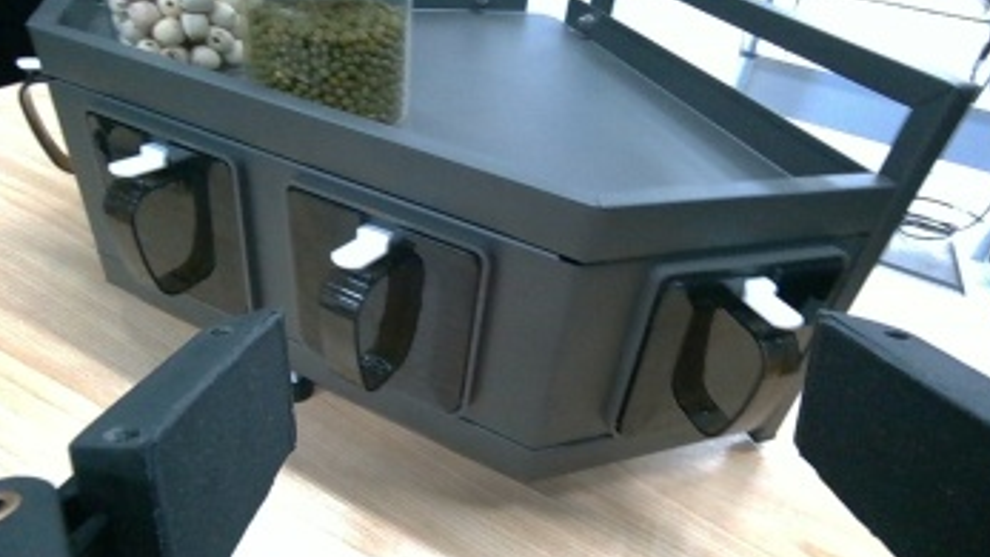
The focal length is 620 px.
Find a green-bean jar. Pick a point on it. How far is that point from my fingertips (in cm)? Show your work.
Where the fingertips would meet: at (538, 340), depth ≈ 11.2 cm
Green-bean jar: at (329, 9), depth ≈ 21.6 cm
Ahead = object depth − fingertip depth = 21.6 − 11.2 = 10.4 cm
Right of the fingertips ≈ -6.5 cm
Down from the fingertips ≈ -10.9 cm
Straight-line distance = √(ahead² + right² + down²) = √(10.4² + (-6.5)² + (-10.9)²) = 16.4 cm
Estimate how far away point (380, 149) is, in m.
0.204
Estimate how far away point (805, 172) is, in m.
0.256
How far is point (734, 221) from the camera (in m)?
0.204
